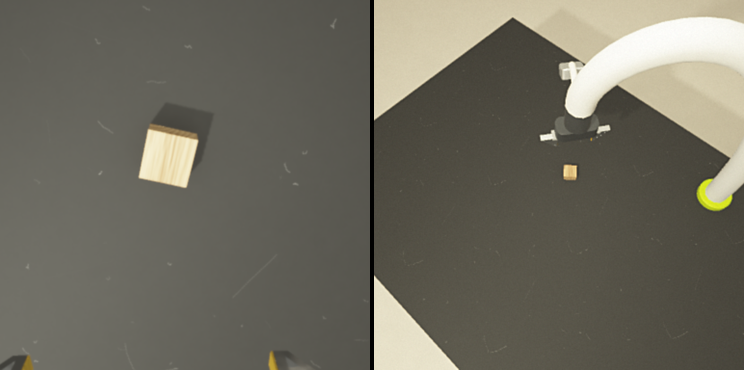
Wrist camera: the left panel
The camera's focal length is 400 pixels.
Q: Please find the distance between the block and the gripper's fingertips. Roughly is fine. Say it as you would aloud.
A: eighteen centimetres
